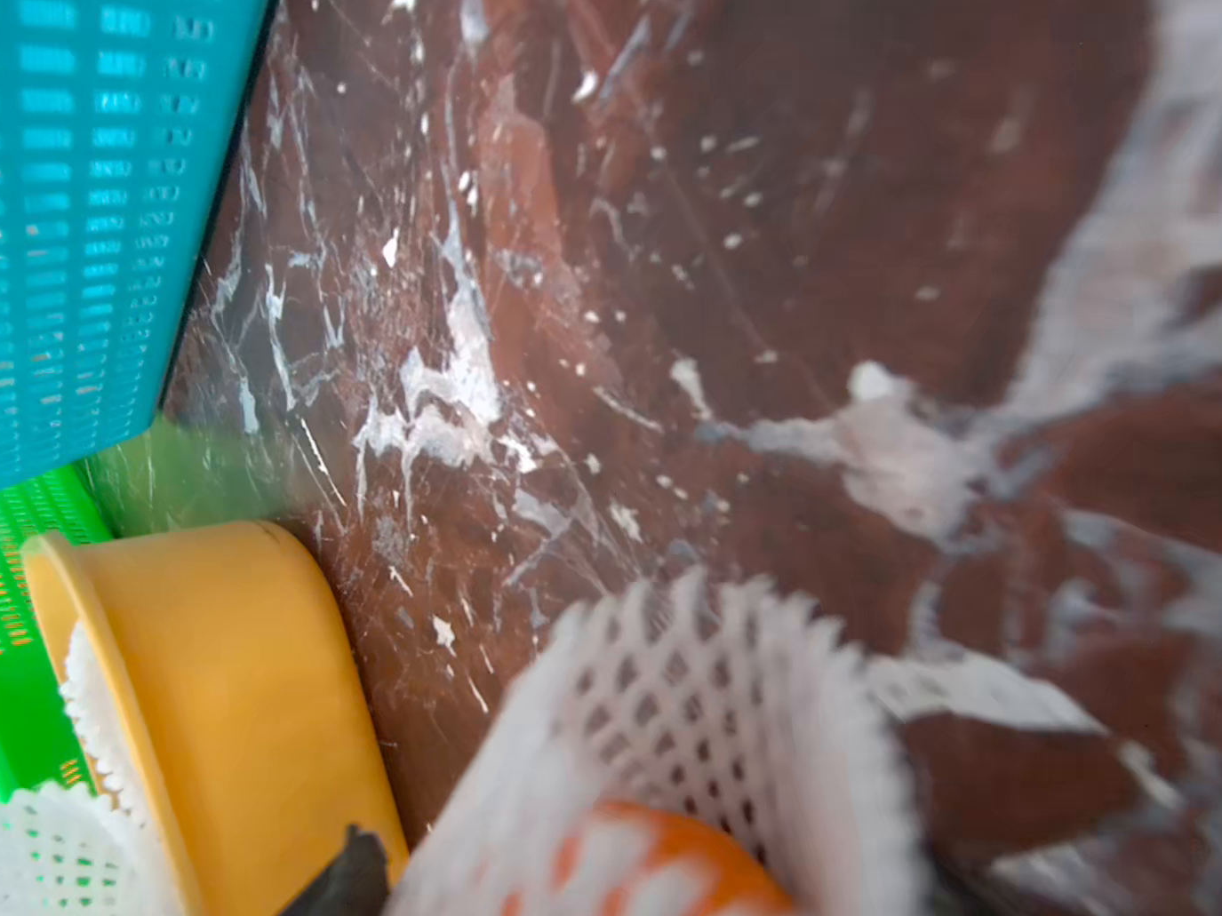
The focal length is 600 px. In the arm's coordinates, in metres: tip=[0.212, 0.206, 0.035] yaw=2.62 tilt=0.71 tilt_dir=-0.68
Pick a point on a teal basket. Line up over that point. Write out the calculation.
Teal basket: pixel (19, 123)
Going straight down, the gripper lands at: (726, 765)
Error right in the image ≈ -0.170 m
Error up in the image ≈ 0.112 m
Image right, in the arm's axes = (cos(yaw), sin(yaw)) = (cos(2.62), sin(2.62)) = (-0.867, 0.498)
Image up, in the arm's axes = (-sin(yaw), cos(yaw)) = (-0.498, -0.867)
Move = error right · image right + error up · image up = -0.170 · (-0.867, 0.498) + 0.112 · (-0.498, -0.867) = (0.092, -0.182) m
Goal = tip + move = (0.212, 0.206) + (0.092, -0.182) = (0.304, 0.024) m
Distance to move = √(0.092² + (-0.182)²) = 0.204 m
Lined up to begin with (within 0.02 m)? 0.204 ≥ 0.02, so no
